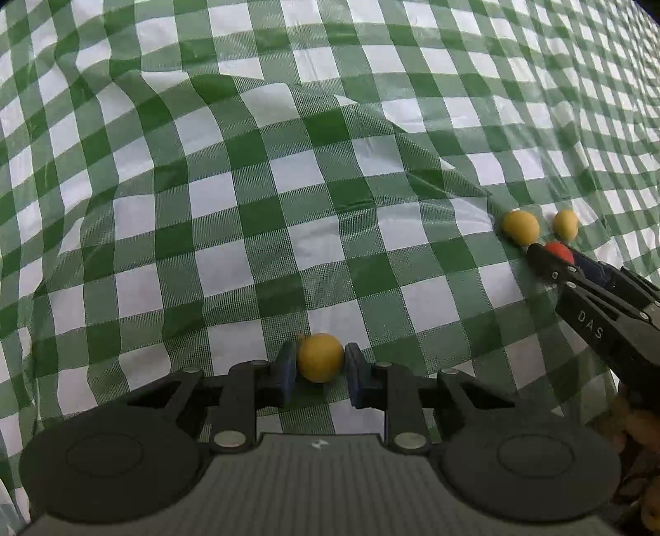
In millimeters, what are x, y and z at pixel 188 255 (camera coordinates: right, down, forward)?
(-86, -12, 183)

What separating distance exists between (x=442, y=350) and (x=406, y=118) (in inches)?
6.96

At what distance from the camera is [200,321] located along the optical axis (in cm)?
17.0

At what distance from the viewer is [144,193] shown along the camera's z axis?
196 mm

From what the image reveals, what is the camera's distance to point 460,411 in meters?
0.067

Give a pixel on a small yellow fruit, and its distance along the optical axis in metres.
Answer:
[319, 356], 0.139 metres

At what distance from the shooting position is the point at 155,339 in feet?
0.531

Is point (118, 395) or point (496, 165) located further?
point (496, 165)

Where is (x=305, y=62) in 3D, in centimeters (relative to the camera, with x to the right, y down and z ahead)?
(-1.3, -16.7, 20.0)

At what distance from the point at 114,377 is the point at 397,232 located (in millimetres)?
205

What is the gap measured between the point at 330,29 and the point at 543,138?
23.9 cm

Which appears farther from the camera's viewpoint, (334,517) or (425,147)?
(425,147)

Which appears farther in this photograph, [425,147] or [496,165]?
[496,165]

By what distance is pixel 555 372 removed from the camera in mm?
162

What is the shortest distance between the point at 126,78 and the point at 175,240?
0.143m

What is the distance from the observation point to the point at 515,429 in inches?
2.15

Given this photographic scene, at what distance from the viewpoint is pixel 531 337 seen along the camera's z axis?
0.569ft

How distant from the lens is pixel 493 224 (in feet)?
0.678

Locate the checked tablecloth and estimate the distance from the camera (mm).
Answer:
(288,177), 203 mm
